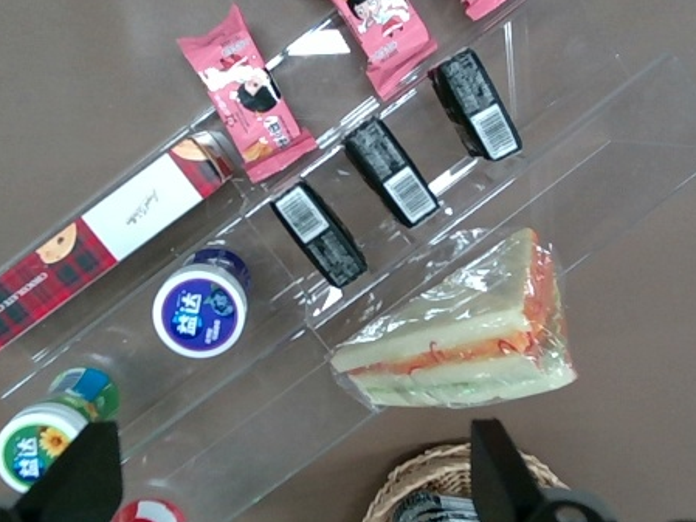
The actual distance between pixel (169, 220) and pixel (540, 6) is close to 36 cm.
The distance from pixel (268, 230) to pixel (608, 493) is 42 cm.
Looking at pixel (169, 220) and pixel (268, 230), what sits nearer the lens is pixel (169, 220).
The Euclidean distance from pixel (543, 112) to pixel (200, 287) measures 34 cm.
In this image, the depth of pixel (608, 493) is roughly 60 cm.
